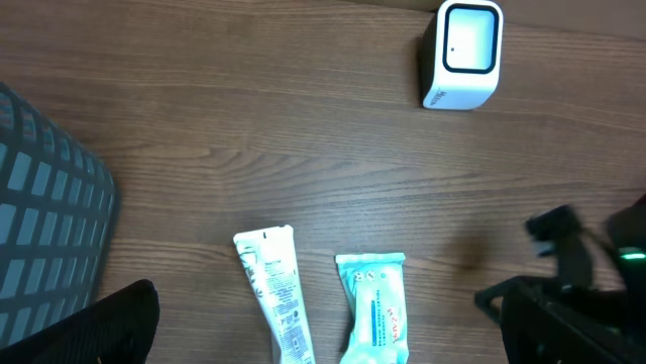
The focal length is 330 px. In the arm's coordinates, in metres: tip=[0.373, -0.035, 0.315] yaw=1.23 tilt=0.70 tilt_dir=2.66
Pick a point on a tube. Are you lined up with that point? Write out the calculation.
Tube: at (263, 246)
Spot straight below the gripper: (291, 271)
Gap right in the image ≈ -0.034 m
Gap up in the image ≈ 0.027 m
Image right, in the arm's axes = (cos(yaw), sin(yaw)) = (cos(1.23), sin(1.23)) = (0.334, 0.942)
Image up, in the arm's axes = (-sin(yaw), cos(yaw)) = (-0.942, 0.334)
Move = gap right × image right + gap up × image up = -0.034 × (0.334, 0.942) + 0.027 × (-0.942, 0.334) = (-0.037, -0.023) m
Target = tip + move = (0.373, -0.035) + (-0.037, -0.023) = (0.336, -0.058) m
Distance to move = √((-0.037)² + (-0.023)²) = 0.044 m
Lined up (within 0.02 m)? 0.044 ≥ 0.02, so no
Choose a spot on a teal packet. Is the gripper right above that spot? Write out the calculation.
Teal packet: at (370, 273)
Spot straight below the gripper: (291, 271)
Gap right in the image ≈ 0.094 m
Gap up in the image ≈ -0.002 m
Image right, in the arm's axes = (cos(yaw), sin(yaw)) = (cos(1.23), sin(1.23)) = (0.334, 0.942)
Image up, in the arm's axes = (-sin(yaw), cos(yaw)) = (-0.942, 0.334)
Move = gap right × image right + gap up × image up = 0.094 × (0.334, 0.942) + (-0.002) × (-0.942, 0.334) = (0.033, 0.088) m
Target = tip + move = (0.373, -0.035) + (0.033, 0.088) = (0.406, 0.053) m
Distance to move = √(0.033² + 0.088²) = 0.094 m
Lined up (within 0.02 m)? 0.094 ≥ 0.02, so no
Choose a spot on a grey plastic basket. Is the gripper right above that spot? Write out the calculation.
Grey plastic basket: at (59, 196)
Spot straight below the gripper: (291, 271)
Gap right in the image ≈ -0.196 m
Gap up in the image ≈ 0.060 m
Image right, in the arm's axes = (cos(yaw), sin(yaw)) = (cos(1.23), sin(1.23)) = (0.334, 0.942)
Image up, in the arm's axes = (-sin(yaw), cos(yaw)) = (-0.942, 0.334)
Move = gap right × image right + gap up × image up = -0.196 × (0.334, 0.942) + 0.060 × (-0.942, 0.334) = (-0.122, -0.165) m
Target = tip + move = (0.373, -0.035) + (-0.122, -0.165) = (0.251, -0.200) m
Distance to move = √((-0.122)² + (-0.165)²) = 0.205 m
Lined up (within 0.02 m)? 0.205 ≥ 0.02, so no
